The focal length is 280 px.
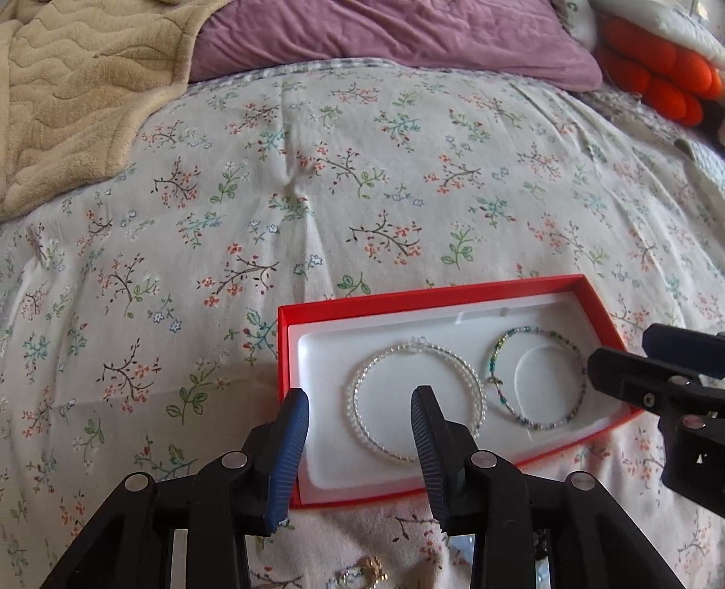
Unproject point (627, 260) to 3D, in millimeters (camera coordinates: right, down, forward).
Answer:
(256, -43, 244)

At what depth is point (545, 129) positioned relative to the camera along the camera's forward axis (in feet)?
1.05

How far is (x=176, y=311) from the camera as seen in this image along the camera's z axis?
21.0 centimetres

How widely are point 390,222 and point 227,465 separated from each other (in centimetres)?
22.0

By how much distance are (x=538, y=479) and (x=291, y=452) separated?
6.9 cm

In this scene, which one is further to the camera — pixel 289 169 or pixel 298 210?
pixel 289 169

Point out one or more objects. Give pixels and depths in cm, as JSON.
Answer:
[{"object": "floral bedspread", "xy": [316, 190], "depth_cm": 27.5}]

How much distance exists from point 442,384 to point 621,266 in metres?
0.23

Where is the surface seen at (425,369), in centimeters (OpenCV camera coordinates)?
(3.1, 3.2, 16.0)

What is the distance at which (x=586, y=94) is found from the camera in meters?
0.47

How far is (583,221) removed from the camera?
0.27 m

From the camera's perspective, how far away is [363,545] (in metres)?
0.14

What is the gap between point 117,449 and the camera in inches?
6.06

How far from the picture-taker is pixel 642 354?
0.19m

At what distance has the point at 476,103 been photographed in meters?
0.33

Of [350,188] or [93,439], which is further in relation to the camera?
[350,188]

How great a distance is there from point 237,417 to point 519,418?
0.15 meters

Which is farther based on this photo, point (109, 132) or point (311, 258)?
point (109, 132)
